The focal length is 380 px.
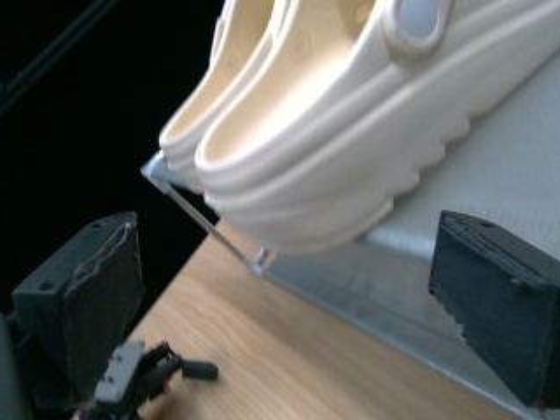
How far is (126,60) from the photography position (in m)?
1.122

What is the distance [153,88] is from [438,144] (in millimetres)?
1171

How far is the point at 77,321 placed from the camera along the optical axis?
6.6 centimetres

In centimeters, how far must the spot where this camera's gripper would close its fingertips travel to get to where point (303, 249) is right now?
6.3

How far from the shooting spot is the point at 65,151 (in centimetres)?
109.6

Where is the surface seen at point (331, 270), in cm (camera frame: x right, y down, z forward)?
(5.7, 6.8, 43.1)

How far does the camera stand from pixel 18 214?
1067 millimetres

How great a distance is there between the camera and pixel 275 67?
0.202 m

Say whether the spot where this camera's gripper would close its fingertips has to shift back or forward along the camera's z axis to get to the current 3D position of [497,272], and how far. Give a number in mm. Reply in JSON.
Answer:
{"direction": "back", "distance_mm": 39}

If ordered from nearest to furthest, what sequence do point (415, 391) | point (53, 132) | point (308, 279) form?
1. point (415, 391)
2. point (308, 279)
3. point (53, 132)

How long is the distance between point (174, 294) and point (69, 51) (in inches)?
34.02

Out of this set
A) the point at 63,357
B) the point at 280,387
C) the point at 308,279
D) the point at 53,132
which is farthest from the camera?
the point at 53,132

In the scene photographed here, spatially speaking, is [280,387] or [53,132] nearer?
[280,387]

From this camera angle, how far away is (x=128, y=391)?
0.363m

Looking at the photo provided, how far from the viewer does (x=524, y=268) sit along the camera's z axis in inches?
2.77

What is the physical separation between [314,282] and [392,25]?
335 millimetres

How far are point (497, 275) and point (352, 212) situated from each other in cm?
8.9

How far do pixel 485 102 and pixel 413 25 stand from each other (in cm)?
4.8

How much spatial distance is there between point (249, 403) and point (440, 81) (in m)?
0.357

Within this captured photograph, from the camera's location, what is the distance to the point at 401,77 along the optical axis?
0.461ft

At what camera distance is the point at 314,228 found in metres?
0.163

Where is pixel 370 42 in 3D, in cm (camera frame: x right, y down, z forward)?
(3.2, -5.9, 13.6)

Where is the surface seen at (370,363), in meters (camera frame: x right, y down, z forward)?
(0.078, 0.134, 0.338)

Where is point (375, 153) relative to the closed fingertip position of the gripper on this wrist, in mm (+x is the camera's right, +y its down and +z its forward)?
(35, -28, 33)

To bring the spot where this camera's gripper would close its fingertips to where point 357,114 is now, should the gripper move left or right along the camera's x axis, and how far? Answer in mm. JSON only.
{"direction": "right", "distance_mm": 27}

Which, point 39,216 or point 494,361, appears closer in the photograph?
point 494,361

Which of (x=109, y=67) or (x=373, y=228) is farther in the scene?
(x=109, y=67)
